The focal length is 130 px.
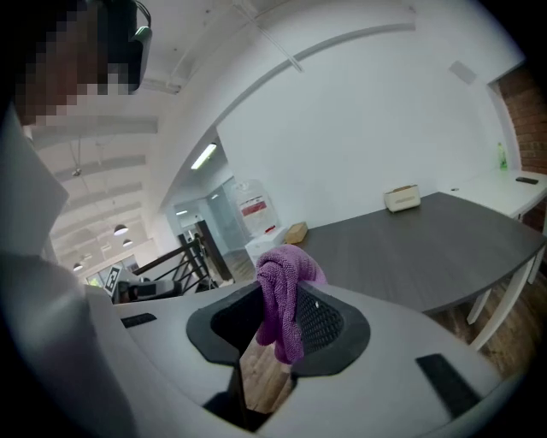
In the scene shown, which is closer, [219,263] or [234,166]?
[234,166]

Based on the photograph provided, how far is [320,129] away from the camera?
79.9 centimetres

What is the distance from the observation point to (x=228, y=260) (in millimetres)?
3699

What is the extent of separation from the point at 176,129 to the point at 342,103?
2.300 metres

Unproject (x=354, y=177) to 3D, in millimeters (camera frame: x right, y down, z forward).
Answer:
(525, -272, 801)

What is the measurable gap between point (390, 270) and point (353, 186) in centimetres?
66.0

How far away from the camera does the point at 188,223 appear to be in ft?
13.018

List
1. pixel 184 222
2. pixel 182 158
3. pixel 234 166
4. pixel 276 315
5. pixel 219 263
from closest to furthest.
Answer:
pixel 276 315 < pixel 234 166 < pixel 182 158 < pixel 219 263 < pixel 184 222

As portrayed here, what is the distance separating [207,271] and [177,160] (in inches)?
74.51

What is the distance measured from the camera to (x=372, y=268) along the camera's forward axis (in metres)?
0.366

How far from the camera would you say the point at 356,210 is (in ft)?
2.806

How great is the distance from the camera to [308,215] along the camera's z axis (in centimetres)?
104.4

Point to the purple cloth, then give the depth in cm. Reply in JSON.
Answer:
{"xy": [286, 272], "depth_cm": 9.9}

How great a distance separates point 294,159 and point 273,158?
18.2cm

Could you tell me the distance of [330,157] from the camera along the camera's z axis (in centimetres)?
83.4

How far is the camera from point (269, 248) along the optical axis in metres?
0.923

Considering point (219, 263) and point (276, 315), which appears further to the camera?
point (219, 263)

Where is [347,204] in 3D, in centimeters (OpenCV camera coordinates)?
(50.4, -8.6, 87.6)
